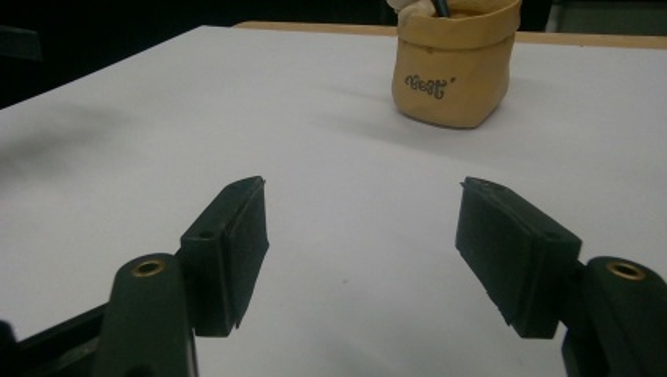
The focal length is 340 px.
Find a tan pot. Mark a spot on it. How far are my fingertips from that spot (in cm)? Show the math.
Where the fingertips would meet: at (359, 214), depth ≈ 11.2 cm
Tan pot: at (450, 82), depth ≈ 22.3 cm
Forward = object depth - fingertip depth = 22.3 - 11.2 = 11.1 cm
Right of the fingertips ≈ 6.9 cm
Down from the fingertips ≈ -7.8 cm
Distance = sqrt(forward^2 + right^2 + down^2) = sqrt(11.1^2 + 6.9^2 + (-7.8)^2) = 15.2 cm
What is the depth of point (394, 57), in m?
0.375
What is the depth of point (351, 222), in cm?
19.5
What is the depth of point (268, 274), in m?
0.177
